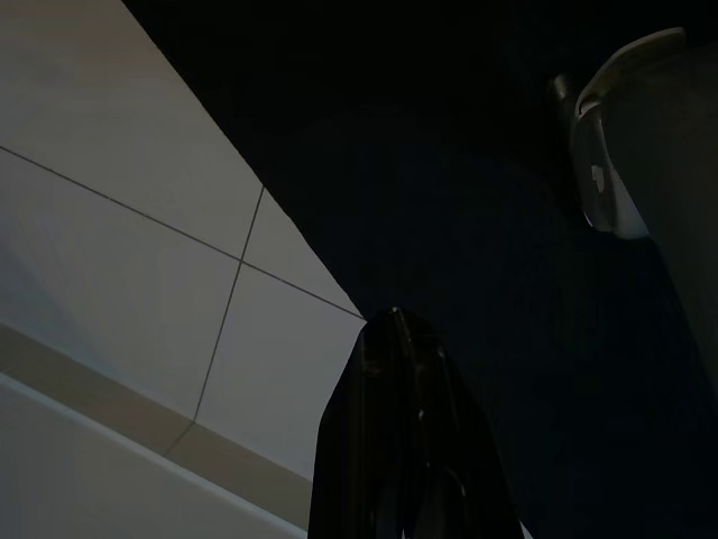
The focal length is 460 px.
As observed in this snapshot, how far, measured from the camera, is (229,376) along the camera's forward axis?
80.5 cm

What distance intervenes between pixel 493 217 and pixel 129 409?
0.747 metres

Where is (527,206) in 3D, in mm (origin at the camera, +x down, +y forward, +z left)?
(-72, 520, -190)

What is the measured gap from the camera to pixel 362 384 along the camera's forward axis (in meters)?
0.081

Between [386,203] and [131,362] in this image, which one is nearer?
[386,203]

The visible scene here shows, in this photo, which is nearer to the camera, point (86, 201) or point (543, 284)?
point (543, 284)

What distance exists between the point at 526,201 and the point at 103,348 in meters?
0.781

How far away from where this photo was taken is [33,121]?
2.602 ft

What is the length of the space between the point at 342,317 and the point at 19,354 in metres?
0.660

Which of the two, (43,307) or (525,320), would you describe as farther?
(43,307)

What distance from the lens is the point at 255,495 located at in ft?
2.761

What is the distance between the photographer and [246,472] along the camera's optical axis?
84.5 centimetres

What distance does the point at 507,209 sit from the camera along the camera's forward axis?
20.71 inches

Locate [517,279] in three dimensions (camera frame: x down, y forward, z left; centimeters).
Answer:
(1.2, 55.0, -18.8)

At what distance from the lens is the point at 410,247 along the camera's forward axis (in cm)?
57.3

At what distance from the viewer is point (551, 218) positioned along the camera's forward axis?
521mm

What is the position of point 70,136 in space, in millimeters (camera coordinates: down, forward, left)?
(-231, 783, 509)

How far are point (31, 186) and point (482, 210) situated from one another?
31.11 inches

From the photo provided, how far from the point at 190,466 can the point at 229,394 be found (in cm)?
16.6

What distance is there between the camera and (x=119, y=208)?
77.8 cm

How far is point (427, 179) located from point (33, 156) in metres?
0.718
